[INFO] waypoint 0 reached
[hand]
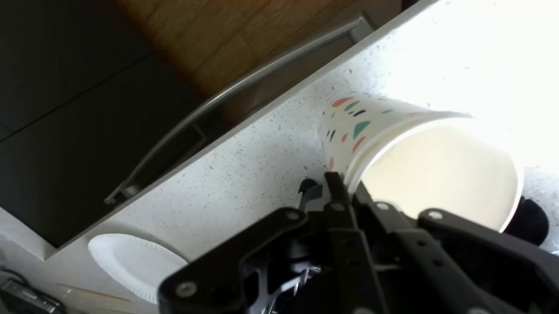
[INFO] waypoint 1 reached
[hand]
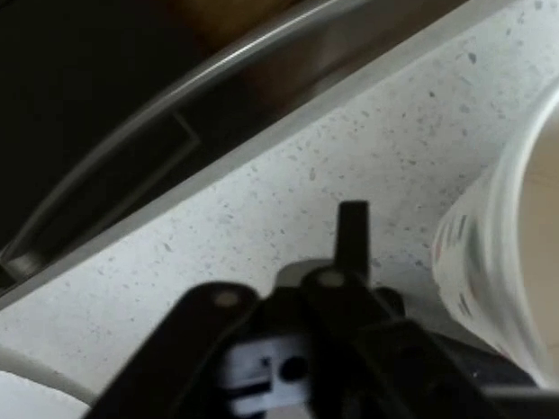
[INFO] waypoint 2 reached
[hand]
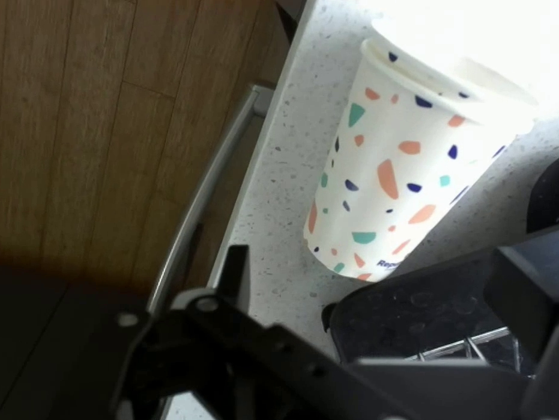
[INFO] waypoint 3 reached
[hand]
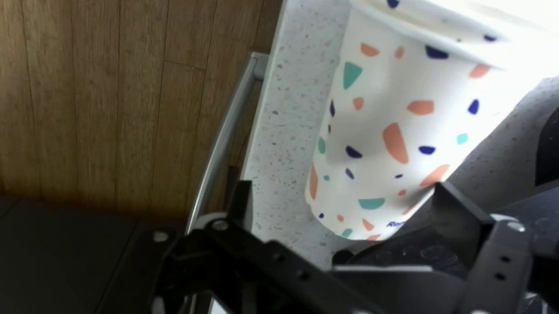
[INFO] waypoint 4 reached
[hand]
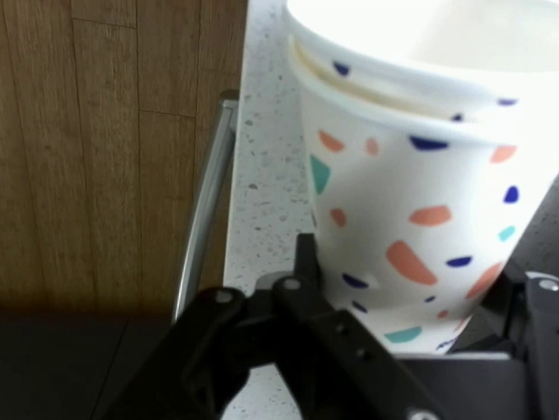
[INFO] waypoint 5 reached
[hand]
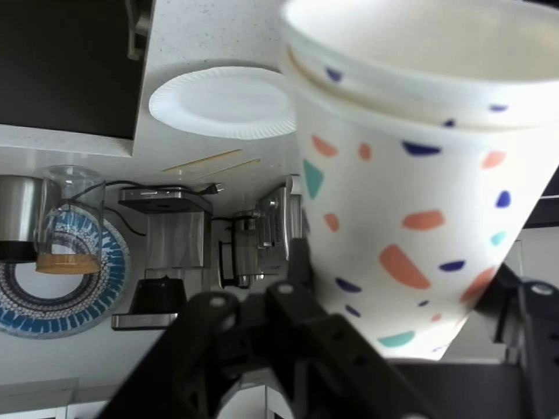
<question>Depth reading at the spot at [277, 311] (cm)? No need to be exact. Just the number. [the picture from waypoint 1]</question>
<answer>12</answer>
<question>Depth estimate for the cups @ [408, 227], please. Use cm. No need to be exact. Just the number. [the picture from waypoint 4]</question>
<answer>11</answer>
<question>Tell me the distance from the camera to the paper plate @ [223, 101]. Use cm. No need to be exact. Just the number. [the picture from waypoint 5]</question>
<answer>60</answer>
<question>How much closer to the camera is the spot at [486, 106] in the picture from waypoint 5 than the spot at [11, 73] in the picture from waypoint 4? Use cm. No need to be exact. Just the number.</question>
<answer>96</answer>
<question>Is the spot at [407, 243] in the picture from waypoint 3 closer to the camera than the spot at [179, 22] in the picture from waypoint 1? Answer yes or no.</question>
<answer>yes</answer>
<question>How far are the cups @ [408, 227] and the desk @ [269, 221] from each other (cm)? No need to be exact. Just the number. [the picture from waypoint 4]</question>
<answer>10</answer>
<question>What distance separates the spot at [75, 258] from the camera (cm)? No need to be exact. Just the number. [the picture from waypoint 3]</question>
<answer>104</answer>
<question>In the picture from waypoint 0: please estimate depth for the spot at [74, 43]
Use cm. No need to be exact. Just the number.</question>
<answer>103</answer>
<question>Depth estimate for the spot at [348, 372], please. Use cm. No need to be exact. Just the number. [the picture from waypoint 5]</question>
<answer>8</answer>
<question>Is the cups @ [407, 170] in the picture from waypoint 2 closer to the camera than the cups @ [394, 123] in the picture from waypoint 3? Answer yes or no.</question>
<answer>no</answer>
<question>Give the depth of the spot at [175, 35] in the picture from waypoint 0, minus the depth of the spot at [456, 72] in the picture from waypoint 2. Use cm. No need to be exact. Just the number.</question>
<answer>107</answer>
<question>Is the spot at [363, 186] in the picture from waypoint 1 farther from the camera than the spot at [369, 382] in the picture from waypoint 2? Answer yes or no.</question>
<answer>yes</answer>
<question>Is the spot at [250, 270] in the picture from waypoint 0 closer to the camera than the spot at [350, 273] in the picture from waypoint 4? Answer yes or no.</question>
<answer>yes</answer>
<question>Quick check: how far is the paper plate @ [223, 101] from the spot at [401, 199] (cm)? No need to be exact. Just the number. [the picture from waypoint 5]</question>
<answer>53</answer>
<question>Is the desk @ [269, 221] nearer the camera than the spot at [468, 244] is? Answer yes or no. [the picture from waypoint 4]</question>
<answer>no</answer>
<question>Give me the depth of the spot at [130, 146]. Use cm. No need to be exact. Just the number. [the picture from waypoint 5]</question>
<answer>84</answer>
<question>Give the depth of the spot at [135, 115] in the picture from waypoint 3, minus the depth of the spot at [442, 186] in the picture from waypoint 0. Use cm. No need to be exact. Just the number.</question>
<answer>96</answer>
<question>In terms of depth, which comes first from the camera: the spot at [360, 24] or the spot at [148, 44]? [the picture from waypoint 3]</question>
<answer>spot at [360, 24]</answer>
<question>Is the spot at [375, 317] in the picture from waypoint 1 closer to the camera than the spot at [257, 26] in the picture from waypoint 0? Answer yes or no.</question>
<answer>yes</answer>
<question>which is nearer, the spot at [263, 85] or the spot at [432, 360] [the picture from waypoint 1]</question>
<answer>spot at [432, 360]</answer>
